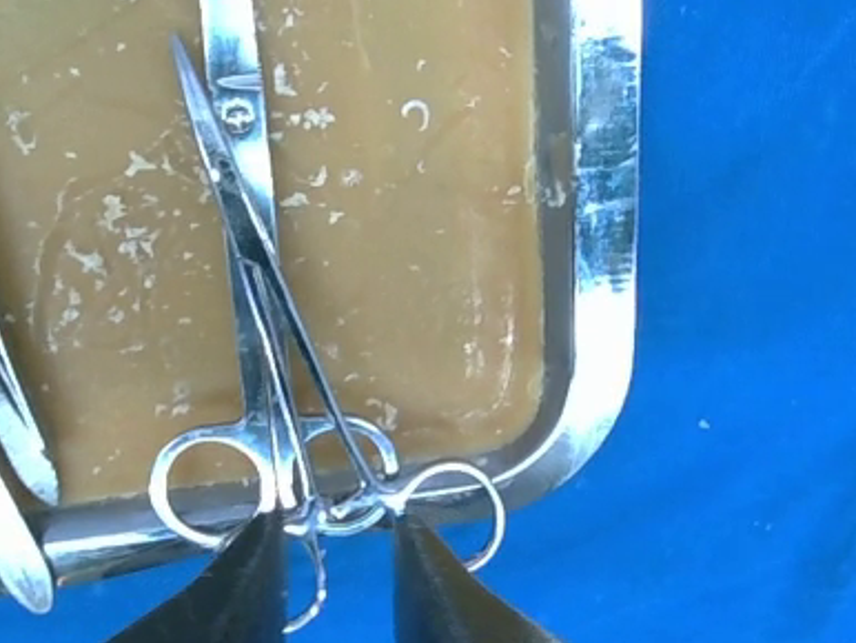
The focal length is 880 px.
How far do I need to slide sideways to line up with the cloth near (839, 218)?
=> I need to move sideways to line up with the cloth near (839, 218), and the move is 10.9 cm to the right.
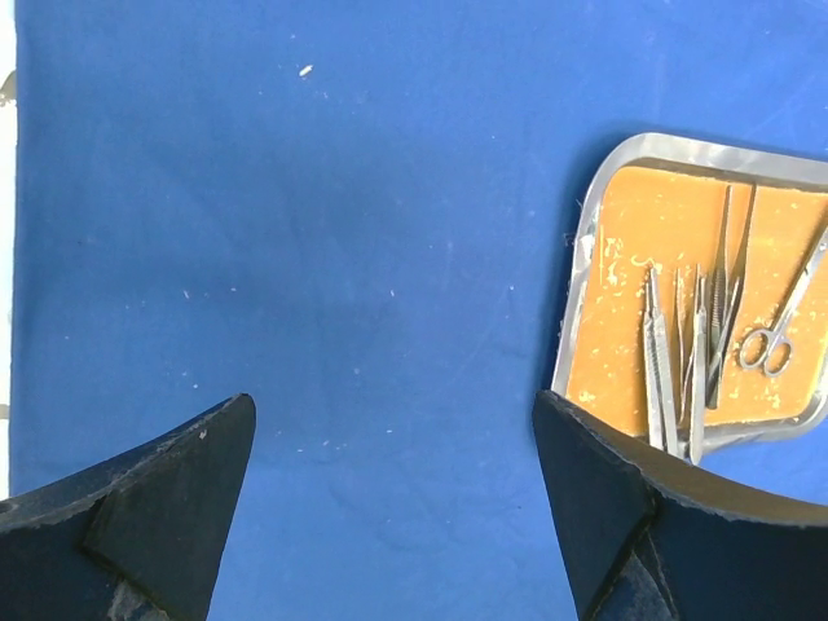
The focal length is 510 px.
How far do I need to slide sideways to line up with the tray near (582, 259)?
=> I need to move sideways to line up with the tray near (582, 259), and the move is 8.8 cm to the right.
